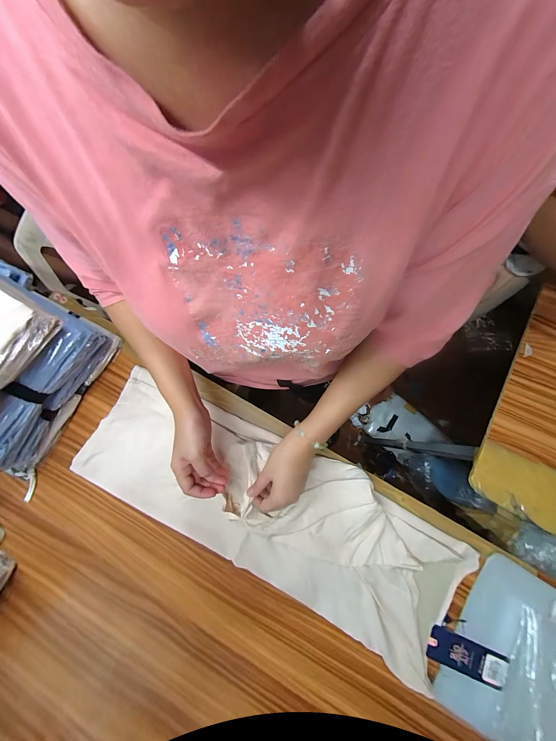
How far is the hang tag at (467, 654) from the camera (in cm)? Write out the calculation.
Edge pixels: (428, 638), (506, 677)
Physical size ≈ 13.0 cm
Size in pixels = √((506 - 428)² + (677 - 638)²) = 87 px
Focal length ≈ 260 px
Distance = focal length · physical size / size in pixels = 260 · 13.0 / 87 = 38.9 cm
